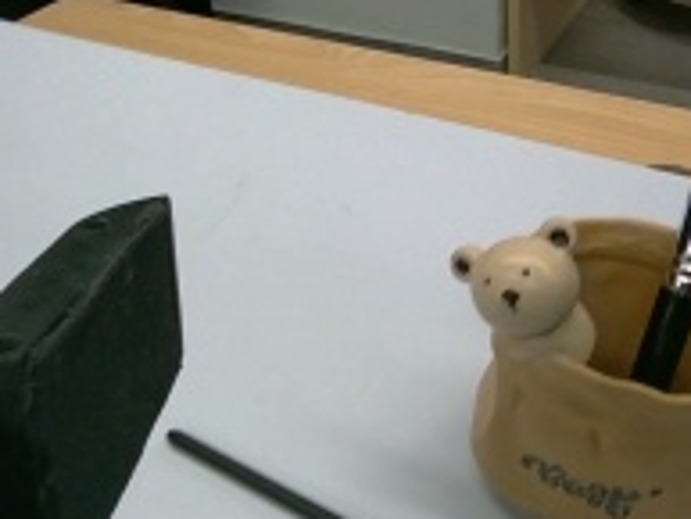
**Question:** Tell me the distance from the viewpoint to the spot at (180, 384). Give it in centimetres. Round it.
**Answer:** 31 cm

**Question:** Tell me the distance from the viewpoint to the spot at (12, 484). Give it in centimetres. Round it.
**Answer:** 7 cm

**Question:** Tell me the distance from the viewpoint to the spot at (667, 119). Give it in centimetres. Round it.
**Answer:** 44 cm

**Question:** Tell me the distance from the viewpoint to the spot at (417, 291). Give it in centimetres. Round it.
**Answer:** 33 cm

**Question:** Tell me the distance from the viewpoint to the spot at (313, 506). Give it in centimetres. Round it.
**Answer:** 26 cm

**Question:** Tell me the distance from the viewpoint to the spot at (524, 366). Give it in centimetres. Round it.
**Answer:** 21 cm

